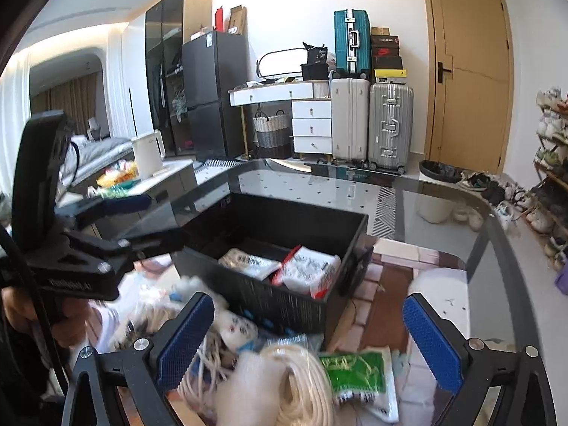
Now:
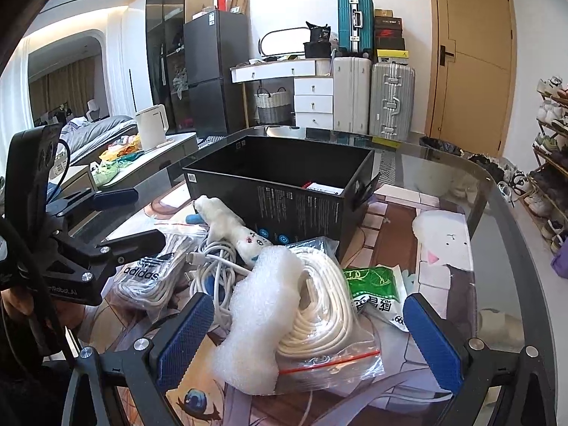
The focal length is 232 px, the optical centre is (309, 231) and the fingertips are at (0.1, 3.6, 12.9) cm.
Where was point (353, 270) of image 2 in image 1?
[340, 357]
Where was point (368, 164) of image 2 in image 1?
[362, 231]
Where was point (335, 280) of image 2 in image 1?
[316, 382]
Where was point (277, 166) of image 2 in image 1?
[265, 224]
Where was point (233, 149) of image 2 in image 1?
[218, 208]
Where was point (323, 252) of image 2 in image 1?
[306, 350]
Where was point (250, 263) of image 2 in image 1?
[234, 350]
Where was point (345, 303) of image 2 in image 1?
[325, 406]
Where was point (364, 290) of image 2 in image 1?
[348, 383]
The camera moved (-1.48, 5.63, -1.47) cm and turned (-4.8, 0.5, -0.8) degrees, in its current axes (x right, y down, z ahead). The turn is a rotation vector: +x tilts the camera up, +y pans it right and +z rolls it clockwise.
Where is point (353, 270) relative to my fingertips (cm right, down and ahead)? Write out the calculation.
In image 1: (340, 357)
Lens distortion: too large to triangulate
Depth ≈ 19.1 cm
Right of the camera = (x − centre x) × depth ÷ focal length = (353 − 309) × 19.1 ÷ 232 = 3.6 cm
Down from the camera = (y − centre y) × depth ÷ focal length = (270 − 231) × 19.1 ÷ 232 = 3.2 cm
Offset = (right, down, depth) − fingertips = (3.6, 3.2, 19.1) − (0.1, 3.6, 12.9) = (3.5, -0.4, 6.2) cm
Between the fingers? no
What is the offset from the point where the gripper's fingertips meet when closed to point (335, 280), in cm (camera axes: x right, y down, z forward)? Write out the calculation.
In image 1: (316, 382)
Lens distortion: too large to triangulate
Depth ≈ 15.4 cm
Right of the camera = (x − centre x) × depth ÷ focal length = (335 − 309) × 15.4 ÷ 232 = 1.7 cm
Down from the camera = (y − centre y) × depth ÷ focal length = (280 − 231) × 15.4 ÷ 232 = 3.3 cm
Offset = (right, down, depth) − fingertips = (1.7, 3.3, 15.4) − (0.1, 3.6, 12.9) = (1.6, -0.3, 2.5) cm
Between the fingers? no
